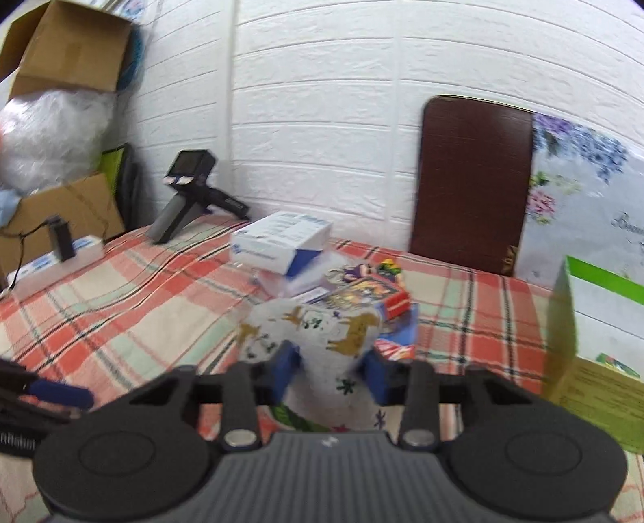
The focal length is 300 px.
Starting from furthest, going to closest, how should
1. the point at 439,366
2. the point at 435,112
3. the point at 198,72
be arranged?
the point at 198,72, the point at 435,112, the point at 439,366

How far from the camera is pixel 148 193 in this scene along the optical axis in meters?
0.731

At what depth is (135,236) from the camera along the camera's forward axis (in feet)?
1.605

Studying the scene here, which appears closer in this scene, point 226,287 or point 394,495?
point 394,495

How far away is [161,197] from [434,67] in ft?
2.286

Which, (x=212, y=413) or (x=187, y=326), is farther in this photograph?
(x=187, y=326)

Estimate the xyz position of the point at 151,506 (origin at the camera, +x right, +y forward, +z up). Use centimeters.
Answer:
(-2.8, 3.1, -3.9)

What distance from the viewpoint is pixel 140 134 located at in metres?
0.672

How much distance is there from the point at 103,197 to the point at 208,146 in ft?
0.899

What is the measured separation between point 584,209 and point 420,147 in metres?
0.269

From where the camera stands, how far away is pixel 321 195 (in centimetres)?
52.4

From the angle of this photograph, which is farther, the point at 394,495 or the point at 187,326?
the point at 187,326

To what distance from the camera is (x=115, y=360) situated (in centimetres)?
21.5

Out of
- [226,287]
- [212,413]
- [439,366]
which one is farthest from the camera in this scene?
[226,287]

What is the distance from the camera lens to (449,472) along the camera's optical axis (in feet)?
0.141

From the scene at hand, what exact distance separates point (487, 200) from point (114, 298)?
518mm

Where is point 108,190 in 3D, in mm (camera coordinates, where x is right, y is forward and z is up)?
(-497, 566, 172)

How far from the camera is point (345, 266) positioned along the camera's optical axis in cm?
33.2

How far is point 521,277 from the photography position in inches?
15.56

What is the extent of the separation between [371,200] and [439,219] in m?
0.117

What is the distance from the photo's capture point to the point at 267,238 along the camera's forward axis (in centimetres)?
29.7

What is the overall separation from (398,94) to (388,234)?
23.0 centimetres

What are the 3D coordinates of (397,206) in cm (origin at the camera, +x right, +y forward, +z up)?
(12.0, 47.2, 9.0)
